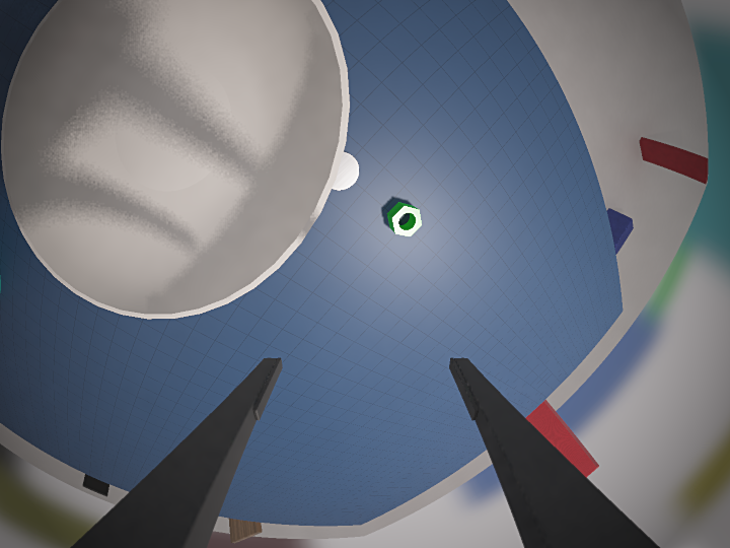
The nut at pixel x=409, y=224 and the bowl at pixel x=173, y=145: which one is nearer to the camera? bowl
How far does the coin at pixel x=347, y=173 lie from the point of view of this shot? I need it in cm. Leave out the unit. 17
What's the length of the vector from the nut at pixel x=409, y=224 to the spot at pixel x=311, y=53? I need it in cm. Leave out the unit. 12
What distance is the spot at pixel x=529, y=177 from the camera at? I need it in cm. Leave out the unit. 21
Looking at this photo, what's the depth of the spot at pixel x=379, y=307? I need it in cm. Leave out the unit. 23
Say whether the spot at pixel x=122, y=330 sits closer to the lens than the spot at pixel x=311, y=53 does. no
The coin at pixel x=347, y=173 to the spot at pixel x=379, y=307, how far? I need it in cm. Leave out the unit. 11
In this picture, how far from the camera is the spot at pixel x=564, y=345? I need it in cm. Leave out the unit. 37
